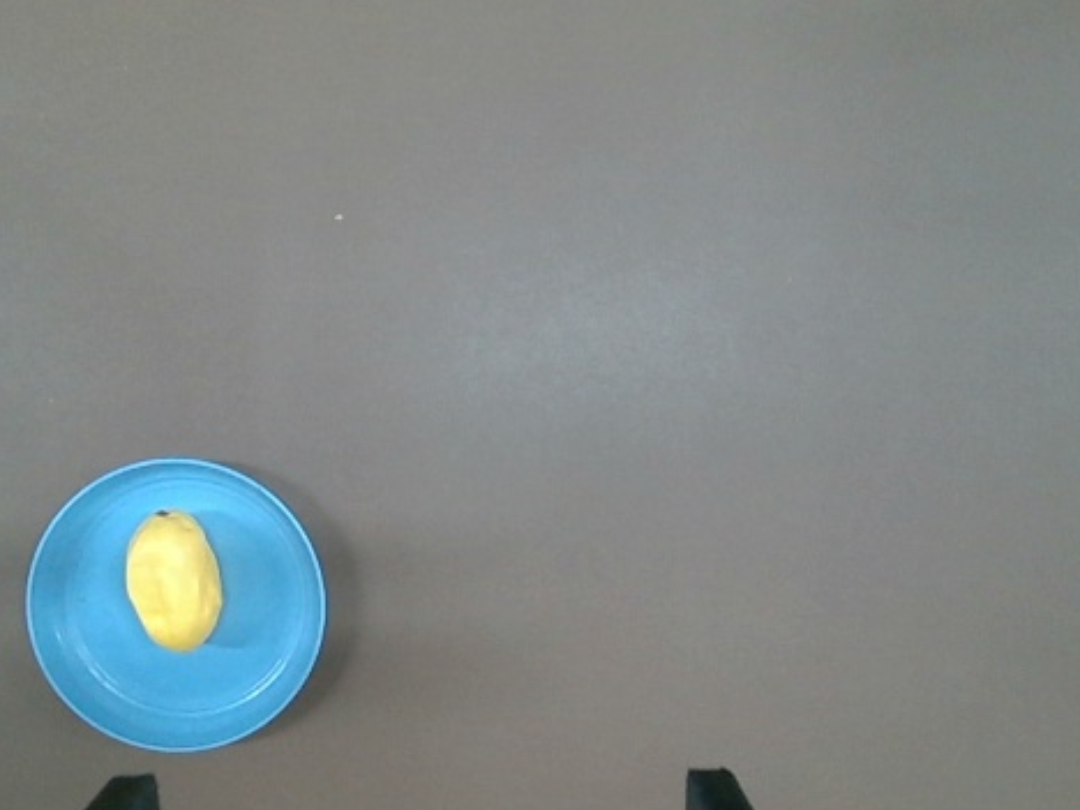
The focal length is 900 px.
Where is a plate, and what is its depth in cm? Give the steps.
Location: (261, 647)
Opposite edges: (26, 605), (326, 605)
Size in pixels = 326 - 26 = 300 px
Physical size ≈ 19.9 cm
Distance = focal length * physical size / size in pixels = 900 * 19.9 / 300 = 59.7 cm
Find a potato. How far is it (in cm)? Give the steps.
Location: (174, 578)
Opposite edges: (145, 523), (204, 641)
Size in pixels = sqrt((204 - 145)^2 + (641 - 523)^2) = 132 px
Physical size ≈ 8.3 cm
Distance = focal length * physical size / size in pixels = 900 * 8.3 / 132 = 56.6 cm
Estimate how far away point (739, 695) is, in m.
0.64
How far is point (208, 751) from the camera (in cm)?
62.1
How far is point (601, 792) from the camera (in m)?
0.64
